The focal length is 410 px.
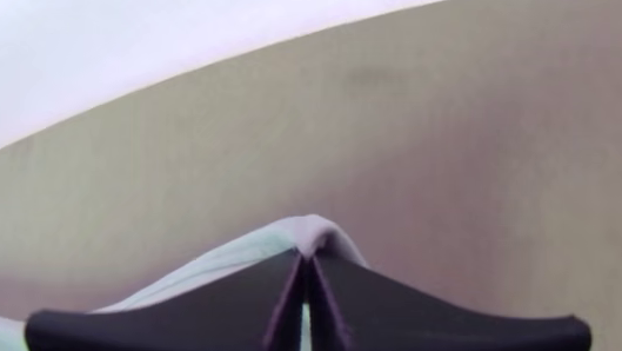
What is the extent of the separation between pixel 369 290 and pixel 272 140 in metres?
0.14

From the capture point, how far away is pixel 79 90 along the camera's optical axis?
0.28 metres

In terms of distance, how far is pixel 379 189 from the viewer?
0.582 ft

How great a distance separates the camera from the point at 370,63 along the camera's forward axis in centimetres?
20.0

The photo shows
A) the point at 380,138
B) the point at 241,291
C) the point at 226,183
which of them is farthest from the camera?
the point at 226,183

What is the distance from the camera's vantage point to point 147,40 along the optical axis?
249 mm

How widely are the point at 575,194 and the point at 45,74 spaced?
35.6 cm

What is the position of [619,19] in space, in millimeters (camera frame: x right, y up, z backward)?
(166, 81, -158)

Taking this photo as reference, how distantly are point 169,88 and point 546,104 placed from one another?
21.7 cm

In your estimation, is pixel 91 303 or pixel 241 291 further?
pixel 91 303

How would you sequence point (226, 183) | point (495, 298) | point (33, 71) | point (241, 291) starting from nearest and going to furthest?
point (241, 291) → point (495, 298) → point (226, 183) → point (33, 71)

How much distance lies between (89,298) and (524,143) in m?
0.25

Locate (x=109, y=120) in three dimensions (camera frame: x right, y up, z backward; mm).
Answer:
(-140, 37, -256)

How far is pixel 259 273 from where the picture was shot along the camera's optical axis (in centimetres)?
8.1

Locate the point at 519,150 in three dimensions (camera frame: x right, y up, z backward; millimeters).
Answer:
(91, 10, -161)

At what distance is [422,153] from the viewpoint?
0.577 feet

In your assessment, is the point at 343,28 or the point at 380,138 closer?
the point at 380,138

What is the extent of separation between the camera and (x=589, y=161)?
0.15 m

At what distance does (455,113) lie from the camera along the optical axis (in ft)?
0.58

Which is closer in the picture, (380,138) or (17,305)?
(380,138)

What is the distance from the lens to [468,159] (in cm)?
16.8

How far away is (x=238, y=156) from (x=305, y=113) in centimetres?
4.1

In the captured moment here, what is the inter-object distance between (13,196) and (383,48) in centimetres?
31.3
